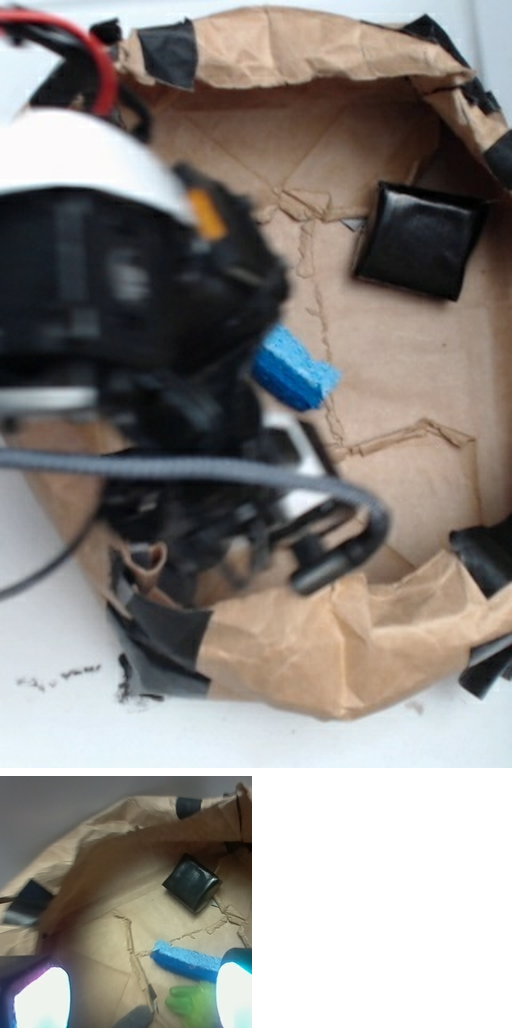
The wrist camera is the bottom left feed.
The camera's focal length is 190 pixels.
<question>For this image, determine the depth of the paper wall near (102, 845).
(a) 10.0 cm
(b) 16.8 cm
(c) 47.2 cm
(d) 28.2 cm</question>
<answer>b</answer>
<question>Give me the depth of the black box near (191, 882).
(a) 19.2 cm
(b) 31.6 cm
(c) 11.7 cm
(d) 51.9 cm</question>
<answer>a</answer>
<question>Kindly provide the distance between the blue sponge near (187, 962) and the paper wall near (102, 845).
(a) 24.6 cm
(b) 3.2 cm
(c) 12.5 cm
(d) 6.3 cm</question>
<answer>c</answer>
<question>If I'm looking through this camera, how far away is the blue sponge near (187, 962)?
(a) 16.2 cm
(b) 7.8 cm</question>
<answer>a</answer>
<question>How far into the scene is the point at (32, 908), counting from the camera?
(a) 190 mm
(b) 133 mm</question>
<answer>b</answer>
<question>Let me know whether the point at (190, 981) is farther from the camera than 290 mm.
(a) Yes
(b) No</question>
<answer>b</answer>
